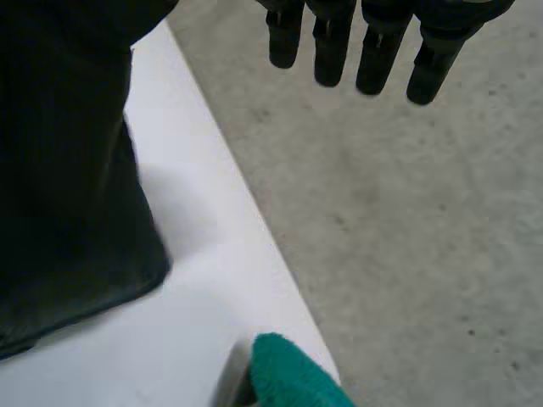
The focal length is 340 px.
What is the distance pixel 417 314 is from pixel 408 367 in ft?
0.29

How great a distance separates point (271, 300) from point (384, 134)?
0.28 meters

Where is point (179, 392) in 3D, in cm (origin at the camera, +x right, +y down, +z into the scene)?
(-5.3, 11.4, 19.7)

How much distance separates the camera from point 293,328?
1.413 ft

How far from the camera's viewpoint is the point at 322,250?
525 mm

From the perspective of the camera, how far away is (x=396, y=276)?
504 mm

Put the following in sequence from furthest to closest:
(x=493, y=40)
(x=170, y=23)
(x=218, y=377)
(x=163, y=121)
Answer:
1. (x=170, y=23)
2. (x=493, y=40)
3. (x=163, y=121)
4. (x=218, y=377)

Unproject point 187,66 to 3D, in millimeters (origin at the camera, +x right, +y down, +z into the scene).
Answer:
(-131, -215, 533)

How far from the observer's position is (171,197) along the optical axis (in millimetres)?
294

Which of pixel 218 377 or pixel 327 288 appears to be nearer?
pixel 218 377

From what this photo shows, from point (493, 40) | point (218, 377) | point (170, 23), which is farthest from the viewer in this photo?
point (170, 23)

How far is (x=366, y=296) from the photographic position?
20.37 inches

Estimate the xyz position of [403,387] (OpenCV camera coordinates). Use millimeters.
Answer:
(211, 294, 520)

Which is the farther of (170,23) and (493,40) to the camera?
(170,23)

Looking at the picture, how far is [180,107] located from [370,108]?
268 millimetres

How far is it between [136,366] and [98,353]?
0.03m

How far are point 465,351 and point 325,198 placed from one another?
0.31 metres

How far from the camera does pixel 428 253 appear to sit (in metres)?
0.49

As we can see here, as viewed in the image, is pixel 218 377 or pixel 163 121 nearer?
pixel 218 377

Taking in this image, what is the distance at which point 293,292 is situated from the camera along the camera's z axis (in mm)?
503

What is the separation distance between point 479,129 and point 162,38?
1.521 feet

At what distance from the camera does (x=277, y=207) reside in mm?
533

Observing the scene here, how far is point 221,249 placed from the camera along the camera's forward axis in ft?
1.11
